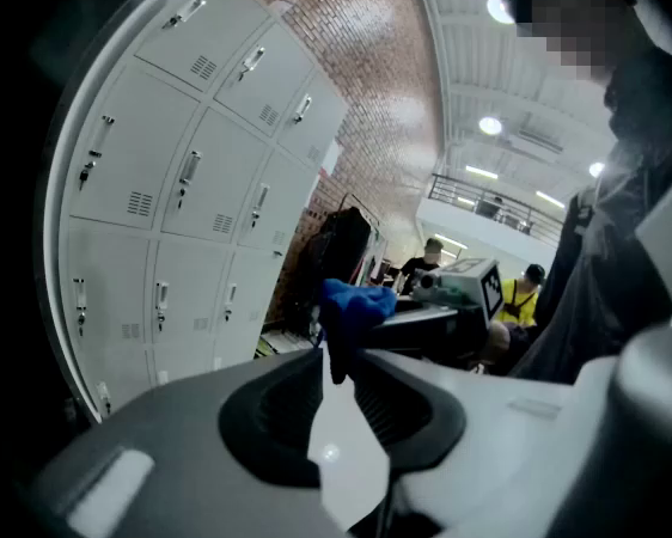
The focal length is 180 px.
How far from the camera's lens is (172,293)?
1.617 ft

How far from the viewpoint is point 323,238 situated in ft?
4.400

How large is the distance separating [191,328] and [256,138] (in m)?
0.756

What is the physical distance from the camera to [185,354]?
1.957 feet

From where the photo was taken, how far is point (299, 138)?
0.633 metres

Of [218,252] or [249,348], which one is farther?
[249,348]

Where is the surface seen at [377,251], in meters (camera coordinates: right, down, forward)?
(0.413, -0.174, 1.770)

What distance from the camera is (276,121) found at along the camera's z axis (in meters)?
0.527

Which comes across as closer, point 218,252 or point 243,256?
point 218,252

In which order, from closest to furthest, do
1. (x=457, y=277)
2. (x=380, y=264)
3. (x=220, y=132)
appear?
(x=457, y=277) < (x=220, y=132) < (x=380, y=264)

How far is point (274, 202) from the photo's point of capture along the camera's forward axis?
0.689m

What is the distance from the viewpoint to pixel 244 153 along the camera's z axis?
19.88 inches

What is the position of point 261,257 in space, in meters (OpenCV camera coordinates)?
(-0.327, -0.049, 0.755)

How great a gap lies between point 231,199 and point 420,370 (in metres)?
0.681

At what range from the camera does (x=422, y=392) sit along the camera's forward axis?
0.054 metres

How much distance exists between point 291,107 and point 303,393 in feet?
2.726

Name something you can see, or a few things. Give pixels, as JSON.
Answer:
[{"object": "brick wall", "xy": [367, 48]}, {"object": "railed gallery", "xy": [481, 191]}]

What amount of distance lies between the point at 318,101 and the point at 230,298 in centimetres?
93.0
